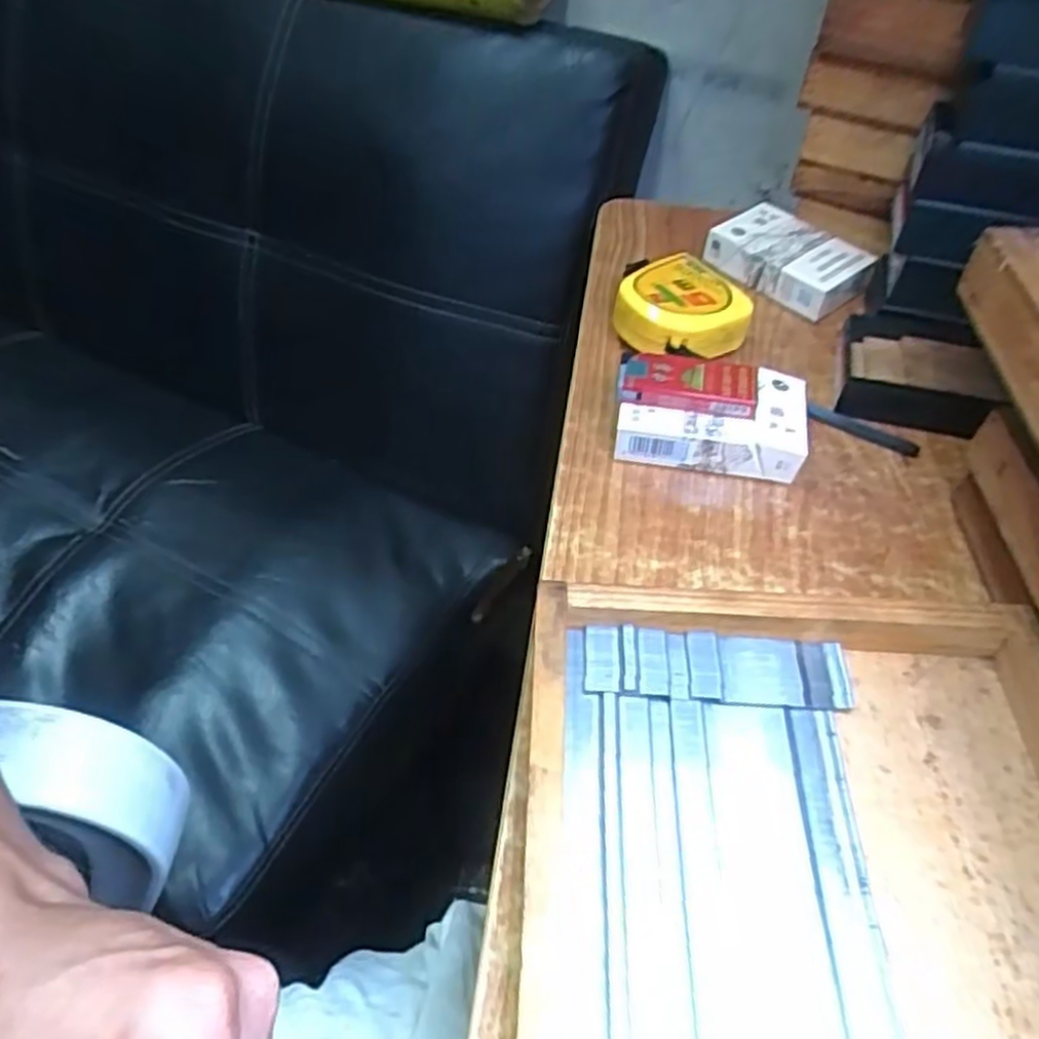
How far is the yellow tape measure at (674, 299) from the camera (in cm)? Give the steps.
Endpoints: (613, 305), (753, 305)
Physical size: about 8.0 cm
Apparent size = 753 - 613 = 140 px
Focal length: about 810 px
Depth = focal length * physical size / apparent size = 810 * 8.0 / 140 = 46.3 cm
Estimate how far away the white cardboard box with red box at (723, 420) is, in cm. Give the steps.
Endpoints: (619, 403), (807, 430)
Physical size: about 9.5 cm
Apparent size = sqrt((807 - 619)^2 + (430 - 403)^2) = 190 px
Depth = focal length * physical size / apparent size = 810 * 9.5 / 190 = 40.5 cm
